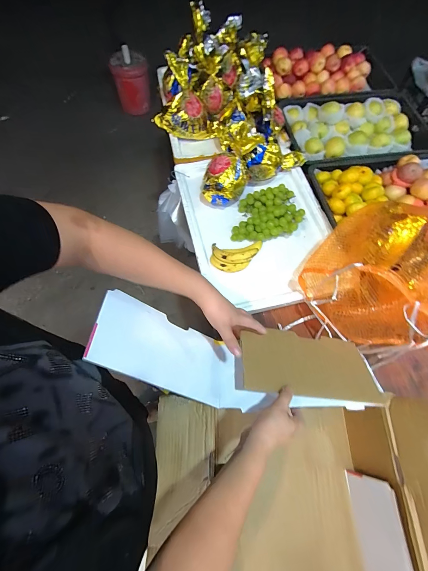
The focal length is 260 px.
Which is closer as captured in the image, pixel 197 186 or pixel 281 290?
pixel 281 290

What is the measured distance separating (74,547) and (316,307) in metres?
0.622

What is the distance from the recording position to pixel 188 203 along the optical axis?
0.907m

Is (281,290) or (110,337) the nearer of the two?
(110,337)

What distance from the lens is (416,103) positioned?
2.015 meters

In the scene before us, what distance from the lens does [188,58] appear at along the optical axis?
102.2 cm

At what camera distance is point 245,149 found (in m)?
0.802

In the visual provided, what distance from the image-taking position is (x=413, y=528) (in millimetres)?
443

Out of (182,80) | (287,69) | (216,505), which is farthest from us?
(287,69)

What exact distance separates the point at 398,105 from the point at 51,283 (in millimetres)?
1960

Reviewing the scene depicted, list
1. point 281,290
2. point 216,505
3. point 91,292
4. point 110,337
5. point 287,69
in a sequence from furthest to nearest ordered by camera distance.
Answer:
1. point 91,292
2. point 287,69
3. point 281,290
4. point 110,337
5. point 216,505

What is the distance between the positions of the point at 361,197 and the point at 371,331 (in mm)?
476

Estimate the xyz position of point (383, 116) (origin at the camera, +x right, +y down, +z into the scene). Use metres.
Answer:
(0.702, -0.699, 1.090)

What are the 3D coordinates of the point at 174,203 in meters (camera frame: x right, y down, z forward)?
(-0.159, -0.330, 1.057)

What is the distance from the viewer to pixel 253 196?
89.0 centimetres

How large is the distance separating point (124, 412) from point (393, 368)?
0.704 metres

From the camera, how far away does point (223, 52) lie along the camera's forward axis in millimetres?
988

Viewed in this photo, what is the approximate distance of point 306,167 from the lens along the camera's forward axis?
3.155 feet

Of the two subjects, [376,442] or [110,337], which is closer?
[110,337]

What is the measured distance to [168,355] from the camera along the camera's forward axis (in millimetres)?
525

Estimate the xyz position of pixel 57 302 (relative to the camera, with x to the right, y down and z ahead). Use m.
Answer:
(-0.970, 0.108, 1.631)

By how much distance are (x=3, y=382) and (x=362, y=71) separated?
1773mm

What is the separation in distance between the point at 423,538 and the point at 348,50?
1.782 metres
